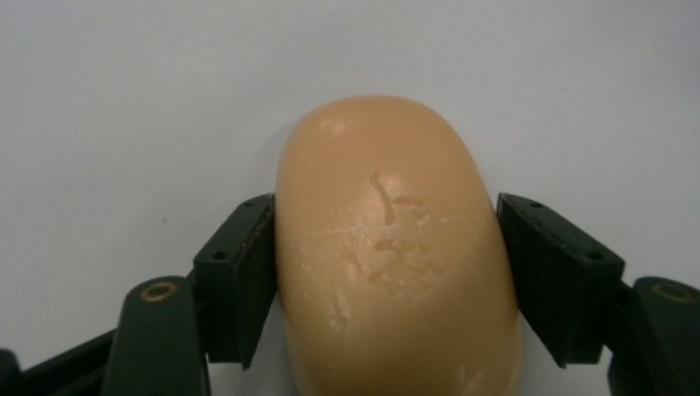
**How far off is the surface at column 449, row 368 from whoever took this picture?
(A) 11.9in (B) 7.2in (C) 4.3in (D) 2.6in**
D

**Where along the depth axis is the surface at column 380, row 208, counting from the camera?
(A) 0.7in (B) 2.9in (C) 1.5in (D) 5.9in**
B

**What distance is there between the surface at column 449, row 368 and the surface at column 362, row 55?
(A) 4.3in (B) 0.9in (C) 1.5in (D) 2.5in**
A

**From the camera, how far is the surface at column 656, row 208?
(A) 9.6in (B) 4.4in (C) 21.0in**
B

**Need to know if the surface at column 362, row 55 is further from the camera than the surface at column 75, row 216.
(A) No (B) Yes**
B

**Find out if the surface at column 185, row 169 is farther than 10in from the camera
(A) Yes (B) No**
B

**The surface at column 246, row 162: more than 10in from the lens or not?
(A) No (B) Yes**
A

